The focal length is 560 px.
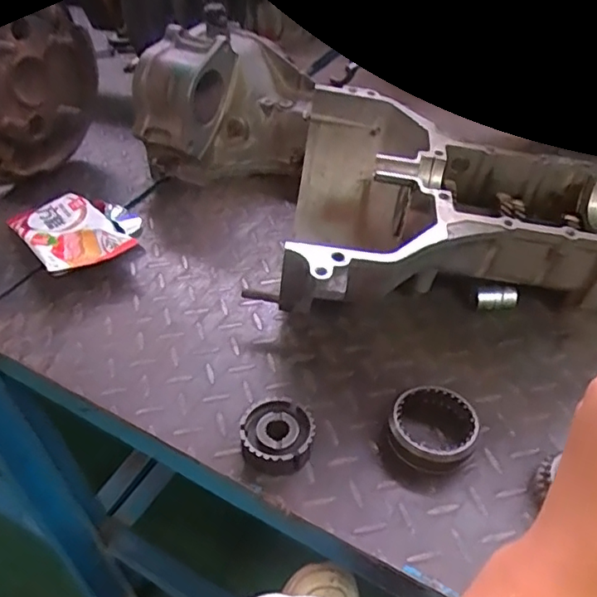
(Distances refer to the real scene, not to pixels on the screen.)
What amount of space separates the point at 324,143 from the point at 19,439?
1.587ft

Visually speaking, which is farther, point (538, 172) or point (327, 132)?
point (327, 132)

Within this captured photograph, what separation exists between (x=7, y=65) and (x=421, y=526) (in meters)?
0.611

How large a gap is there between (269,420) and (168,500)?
52.4 centimetres

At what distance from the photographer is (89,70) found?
28.34 inches

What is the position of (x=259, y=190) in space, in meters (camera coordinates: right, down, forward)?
(-0.048, -0.132, 0.689)

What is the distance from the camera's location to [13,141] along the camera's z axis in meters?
0.640

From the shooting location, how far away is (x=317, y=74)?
3.134 feet

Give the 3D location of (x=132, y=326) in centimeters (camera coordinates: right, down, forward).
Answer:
(-15.5, 2.6, 52.8)

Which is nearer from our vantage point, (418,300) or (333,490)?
(333,490)

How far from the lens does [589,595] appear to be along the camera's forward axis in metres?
0.208

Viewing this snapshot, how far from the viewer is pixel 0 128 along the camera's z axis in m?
0.606

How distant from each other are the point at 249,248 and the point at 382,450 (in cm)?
28.3

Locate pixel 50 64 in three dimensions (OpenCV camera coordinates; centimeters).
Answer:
(-28.7, -27.1, 65.2)

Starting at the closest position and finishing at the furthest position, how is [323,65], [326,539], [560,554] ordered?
[560,554] < [326,539] < [323,65]

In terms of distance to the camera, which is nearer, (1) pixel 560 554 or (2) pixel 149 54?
(1) pixel 560 554

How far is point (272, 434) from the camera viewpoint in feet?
1.382

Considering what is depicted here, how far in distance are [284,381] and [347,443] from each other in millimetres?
79

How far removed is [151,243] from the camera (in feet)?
2.030

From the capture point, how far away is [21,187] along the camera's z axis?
69.3cm

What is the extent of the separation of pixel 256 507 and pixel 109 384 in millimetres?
170

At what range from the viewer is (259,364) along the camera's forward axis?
495 mm

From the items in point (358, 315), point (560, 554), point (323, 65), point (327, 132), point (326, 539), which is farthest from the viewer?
point (323, 65)
